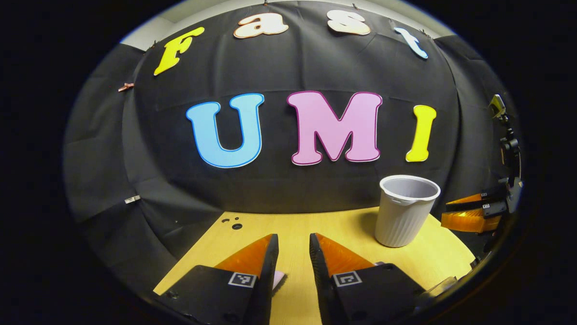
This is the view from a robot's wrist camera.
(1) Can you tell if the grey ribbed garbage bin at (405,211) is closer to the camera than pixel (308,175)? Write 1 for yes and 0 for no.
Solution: 1
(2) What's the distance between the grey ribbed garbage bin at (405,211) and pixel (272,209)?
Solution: 522 millimeters.
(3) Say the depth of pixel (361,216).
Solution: 588 millimeters.
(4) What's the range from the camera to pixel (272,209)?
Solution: 651 millimeters.
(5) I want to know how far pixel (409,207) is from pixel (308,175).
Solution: 371 millimeters.
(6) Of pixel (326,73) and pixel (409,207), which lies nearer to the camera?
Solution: Pixel (409,207).
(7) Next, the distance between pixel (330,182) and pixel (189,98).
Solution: 657 millimeters.
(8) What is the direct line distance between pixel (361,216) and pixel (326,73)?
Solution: 650 millimeters.
